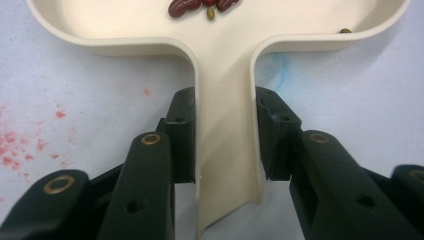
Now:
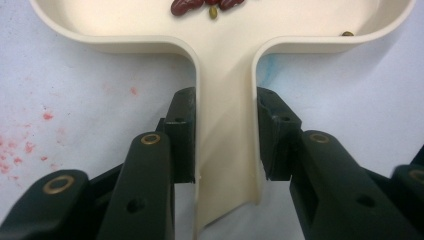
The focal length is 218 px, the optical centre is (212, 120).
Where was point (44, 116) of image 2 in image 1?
[57, 114]
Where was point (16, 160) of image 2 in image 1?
[27, 157]
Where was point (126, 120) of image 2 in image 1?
[138, 121]
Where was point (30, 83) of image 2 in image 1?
[44, 81]
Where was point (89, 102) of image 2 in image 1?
[102, 101]
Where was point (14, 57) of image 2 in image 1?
[30, 54]
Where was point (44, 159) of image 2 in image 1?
[55, 157]
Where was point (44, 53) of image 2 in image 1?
[60, 51]
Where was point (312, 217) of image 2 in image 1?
on the gripper
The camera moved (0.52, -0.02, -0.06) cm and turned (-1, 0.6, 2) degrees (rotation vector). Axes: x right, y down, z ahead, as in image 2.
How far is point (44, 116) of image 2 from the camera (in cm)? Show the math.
Same point in image 1: (57, 114)
Lens distortion: small
With the camera's turn undone = (57, 114) rotated by (1, -0.6, -2) degrees = (53, 116)
Shift in x = 53 - 44 = 9 px, too small to triangulate
Estimated depth ≈ 11.1 cm
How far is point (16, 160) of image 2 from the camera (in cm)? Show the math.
Same point in image 1: (27, 157)
Lens distortion: small
With the camera's turn undone = (27, 157) rotated by (1, -0.6, -2) degrees = (25, 160)
Shift in x = 25 - 16 = 9 px, too small to triangulate
Estimated depth ≈ 10.9 cm
